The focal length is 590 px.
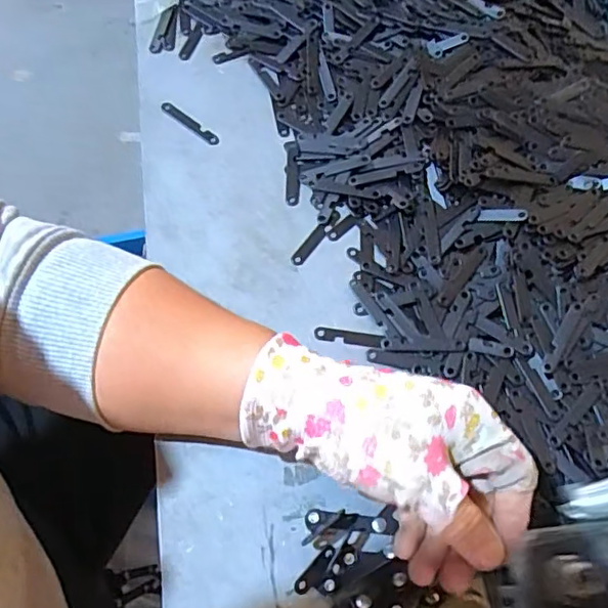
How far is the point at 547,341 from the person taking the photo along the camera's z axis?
1.227ft

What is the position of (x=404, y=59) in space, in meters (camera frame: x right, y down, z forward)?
(0.077, -0.188, 0.456)

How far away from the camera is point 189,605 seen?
30.8 centimetres

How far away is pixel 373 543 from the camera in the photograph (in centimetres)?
32.7

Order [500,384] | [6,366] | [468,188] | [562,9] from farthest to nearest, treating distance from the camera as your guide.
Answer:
[562,9] > [468,188] > [500,384] > [6,366]

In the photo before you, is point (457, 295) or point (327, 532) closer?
point (327, 532)

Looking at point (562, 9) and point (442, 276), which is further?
point (562, 9)

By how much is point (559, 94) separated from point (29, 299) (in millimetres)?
381

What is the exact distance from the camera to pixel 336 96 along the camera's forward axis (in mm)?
450

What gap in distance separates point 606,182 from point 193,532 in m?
0.351

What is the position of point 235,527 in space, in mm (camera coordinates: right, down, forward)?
(-37, 123, 326)

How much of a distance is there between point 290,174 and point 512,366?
20.0cm

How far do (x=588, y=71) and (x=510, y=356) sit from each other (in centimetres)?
23.9

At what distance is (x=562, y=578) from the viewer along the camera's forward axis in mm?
164

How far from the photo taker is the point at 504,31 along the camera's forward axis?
0.453 meters

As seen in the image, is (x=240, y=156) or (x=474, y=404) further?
(x=240, y=156)

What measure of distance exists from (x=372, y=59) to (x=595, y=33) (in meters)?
0.186

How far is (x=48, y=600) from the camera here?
0.340 m

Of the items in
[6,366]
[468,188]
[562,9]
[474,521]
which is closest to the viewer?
[474,521]

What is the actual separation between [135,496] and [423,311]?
32.2cm

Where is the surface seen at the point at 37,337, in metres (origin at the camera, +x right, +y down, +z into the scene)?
(-0.134, 0.017, 0.299)

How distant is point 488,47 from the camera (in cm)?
44.6

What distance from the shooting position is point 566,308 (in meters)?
0.379
